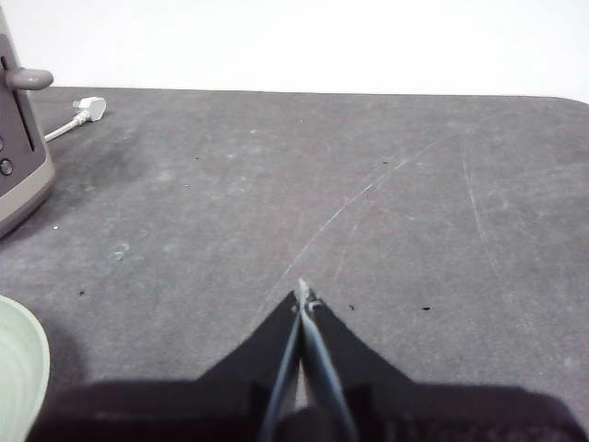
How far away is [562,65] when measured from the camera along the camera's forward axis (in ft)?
2.26

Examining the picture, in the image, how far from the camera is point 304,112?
659mm

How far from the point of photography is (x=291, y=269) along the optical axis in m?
0.34

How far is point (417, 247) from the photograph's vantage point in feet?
1.19

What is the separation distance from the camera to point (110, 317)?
29.3 cm

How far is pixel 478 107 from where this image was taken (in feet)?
2.24

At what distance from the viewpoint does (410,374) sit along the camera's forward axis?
0.26m

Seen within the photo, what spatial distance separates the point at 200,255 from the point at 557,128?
0.55m

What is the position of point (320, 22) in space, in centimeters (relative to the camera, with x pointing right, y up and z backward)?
(4.3, 33.0, -69.9)

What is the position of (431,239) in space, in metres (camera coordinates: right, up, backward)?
(0.122, -0.017, -0.373)

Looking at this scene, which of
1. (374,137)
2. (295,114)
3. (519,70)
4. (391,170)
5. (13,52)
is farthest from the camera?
(519,70)

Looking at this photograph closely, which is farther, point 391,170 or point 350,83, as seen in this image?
point 350,83

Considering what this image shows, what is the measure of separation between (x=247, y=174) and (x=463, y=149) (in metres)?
0.28

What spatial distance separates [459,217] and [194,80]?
1.827ft

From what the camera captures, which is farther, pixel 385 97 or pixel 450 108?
pixel 385 97

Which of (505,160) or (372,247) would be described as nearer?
(372,247)

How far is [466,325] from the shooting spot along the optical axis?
11.36 inches

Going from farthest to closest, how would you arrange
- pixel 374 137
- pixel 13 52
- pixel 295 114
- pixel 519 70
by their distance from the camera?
pixel 519 70
pixel 295 114
pixel 374 137
pixel 13 52

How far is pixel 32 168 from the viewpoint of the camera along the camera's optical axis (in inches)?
14.92

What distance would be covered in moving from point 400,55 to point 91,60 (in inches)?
21.35

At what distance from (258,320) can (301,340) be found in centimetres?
18.4

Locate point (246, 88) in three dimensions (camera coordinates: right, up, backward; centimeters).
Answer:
(-8.8, 24.1, -76.6)

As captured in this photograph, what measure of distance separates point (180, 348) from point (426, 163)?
0.36 m
